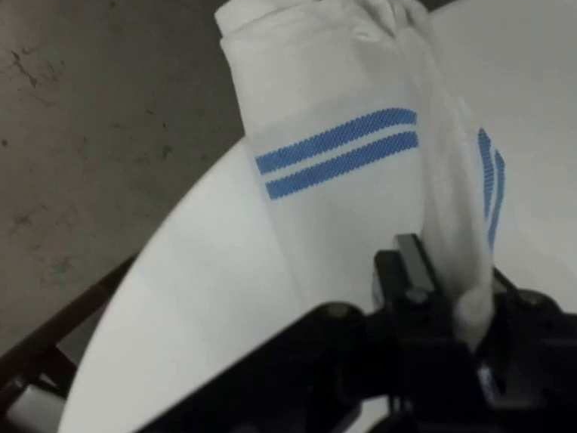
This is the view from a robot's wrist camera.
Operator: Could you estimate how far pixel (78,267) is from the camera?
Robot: 1275 millimeters
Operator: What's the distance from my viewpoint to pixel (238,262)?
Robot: 333 millimeters
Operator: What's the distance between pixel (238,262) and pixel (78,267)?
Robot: 1041 millimeters
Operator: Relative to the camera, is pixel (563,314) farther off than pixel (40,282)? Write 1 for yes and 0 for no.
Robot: 0
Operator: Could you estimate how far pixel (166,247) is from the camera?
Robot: 340 millimeters
